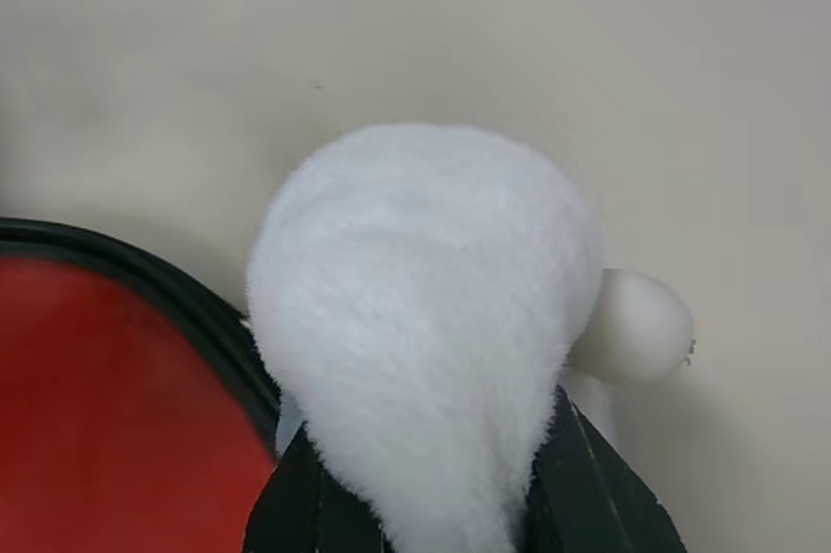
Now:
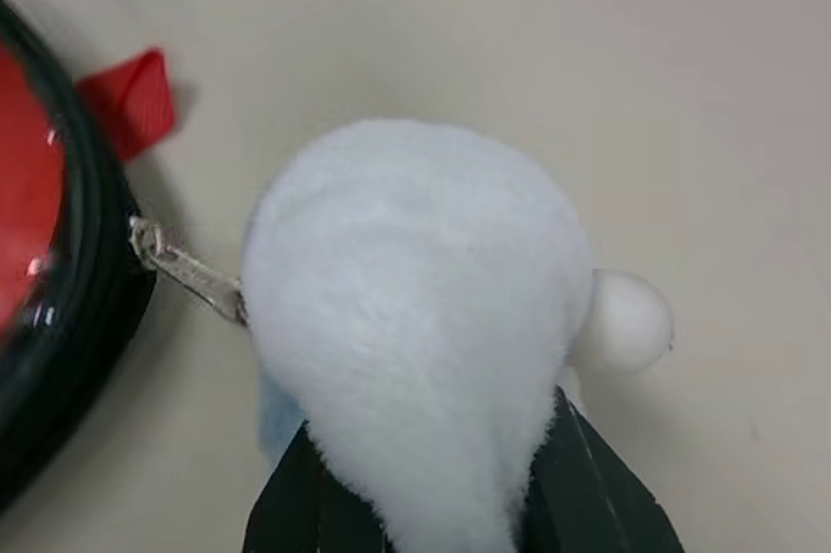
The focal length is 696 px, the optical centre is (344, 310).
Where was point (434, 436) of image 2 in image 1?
moved
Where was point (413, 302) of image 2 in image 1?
moved
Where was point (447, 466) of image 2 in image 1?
moved
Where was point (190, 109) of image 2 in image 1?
hidden
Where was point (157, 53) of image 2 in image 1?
hidden
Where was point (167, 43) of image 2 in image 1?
hidden
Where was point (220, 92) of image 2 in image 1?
hidden
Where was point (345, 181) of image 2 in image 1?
moved
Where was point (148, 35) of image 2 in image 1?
hidden
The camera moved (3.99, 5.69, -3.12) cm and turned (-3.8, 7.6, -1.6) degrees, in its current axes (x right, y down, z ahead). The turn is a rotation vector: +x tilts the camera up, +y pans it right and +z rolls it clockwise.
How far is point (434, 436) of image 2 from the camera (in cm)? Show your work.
Same point in image 1: it moved, so can't triangulate
Depth: about 6.3 cm
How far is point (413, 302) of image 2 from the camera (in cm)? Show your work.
Same point in image 1: it moved, so can't triangulate
Depth: about 6.6 cm
